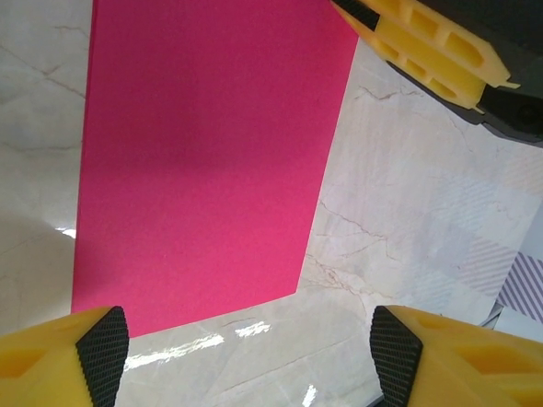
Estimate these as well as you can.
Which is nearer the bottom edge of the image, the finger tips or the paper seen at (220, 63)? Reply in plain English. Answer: The finger tips are nearer the bottom of the image than the paper seen at (220, 63).
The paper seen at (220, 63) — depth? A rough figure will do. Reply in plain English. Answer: Close to 10cm.
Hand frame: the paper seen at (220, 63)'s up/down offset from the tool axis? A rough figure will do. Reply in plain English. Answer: That's 6cm up, gripper frame.
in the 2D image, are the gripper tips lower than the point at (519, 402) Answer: No.
